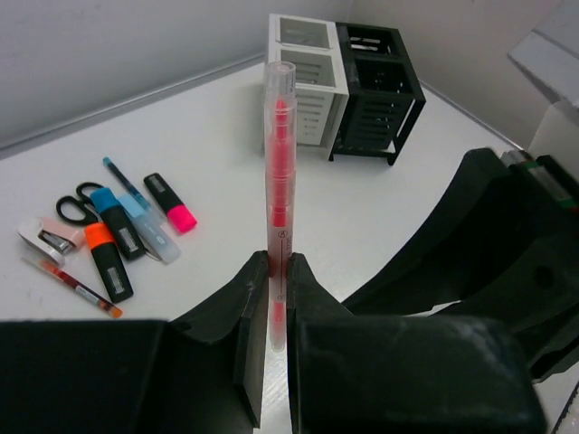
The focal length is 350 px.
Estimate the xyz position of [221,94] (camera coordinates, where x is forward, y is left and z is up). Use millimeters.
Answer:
(621, 125, 224)

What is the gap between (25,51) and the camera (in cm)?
48.2

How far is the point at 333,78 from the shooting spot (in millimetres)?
478

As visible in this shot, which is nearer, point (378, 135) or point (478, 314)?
point (478, 314)

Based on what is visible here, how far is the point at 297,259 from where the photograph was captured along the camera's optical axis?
0.13 m

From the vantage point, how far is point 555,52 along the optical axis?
0.334ft

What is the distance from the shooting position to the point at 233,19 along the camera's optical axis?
66.6 centimetres

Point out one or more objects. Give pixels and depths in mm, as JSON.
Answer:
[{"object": "red pen", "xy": [279, 181], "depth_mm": 118}]

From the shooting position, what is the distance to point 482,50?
0.68m

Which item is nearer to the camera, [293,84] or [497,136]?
[293,84]

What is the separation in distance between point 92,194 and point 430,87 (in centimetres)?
67.0

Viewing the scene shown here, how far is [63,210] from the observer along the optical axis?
1.464 ft

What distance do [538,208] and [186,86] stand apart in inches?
24.77

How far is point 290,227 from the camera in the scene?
0.13m

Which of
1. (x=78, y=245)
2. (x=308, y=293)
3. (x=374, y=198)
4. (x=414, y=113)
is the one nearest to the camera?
(x=308, y=293)

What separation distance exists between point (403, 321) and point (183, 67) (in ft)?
2.38

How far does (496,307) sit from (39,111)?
0.66 metres

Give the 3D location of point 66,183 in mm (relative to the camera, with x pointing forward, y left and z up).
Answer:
(472, 304, 52)
